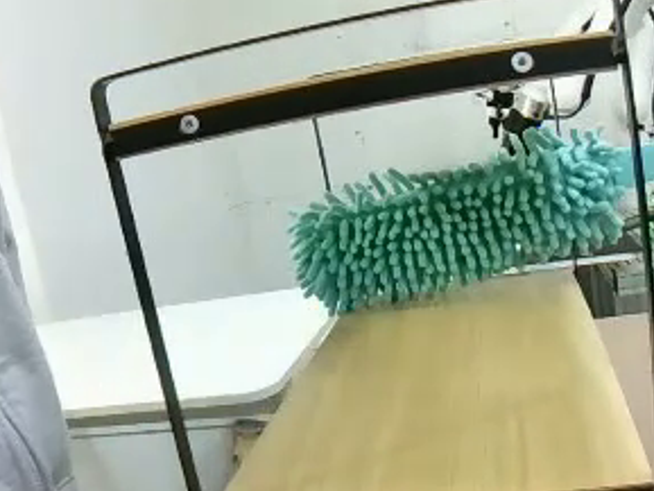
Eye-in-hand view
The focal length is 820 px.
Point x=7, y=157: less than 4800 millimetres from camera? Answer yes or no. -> yes
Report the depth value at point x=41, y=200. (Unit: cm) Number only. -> 202.1
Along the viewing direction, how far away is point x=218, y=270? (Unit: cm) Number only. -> 323.4
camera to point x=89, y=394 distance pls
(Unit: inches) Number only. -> 44.6
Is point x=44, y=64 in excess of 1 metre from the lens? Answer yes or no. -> yes
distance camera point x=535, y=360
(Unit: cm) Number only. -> 48.3
